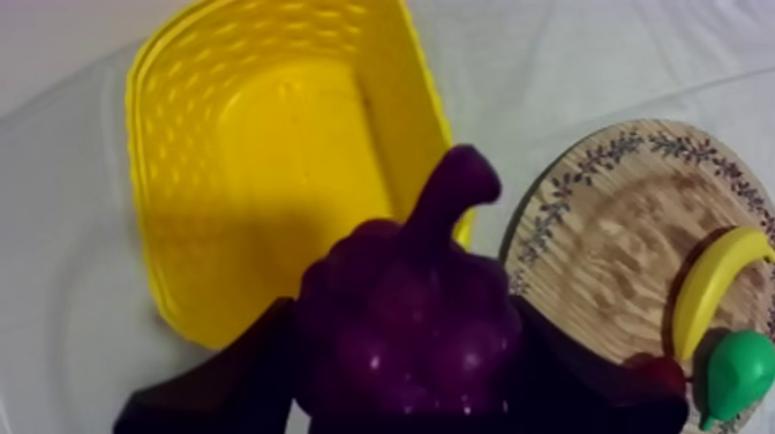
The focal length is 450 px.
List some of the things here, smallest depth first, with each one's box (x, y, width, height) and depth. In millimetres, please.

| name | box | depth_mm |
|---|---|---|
| green toy pear | [702, 330, 73, 101] | 268 |
| yellow toy banana | [672, 226, 103, 135] | 298 |
| round wooden board | [504, 120, 271, 242] | 339 |
| yellow plastic basket | [127, 0, 323, 349] | 357 |

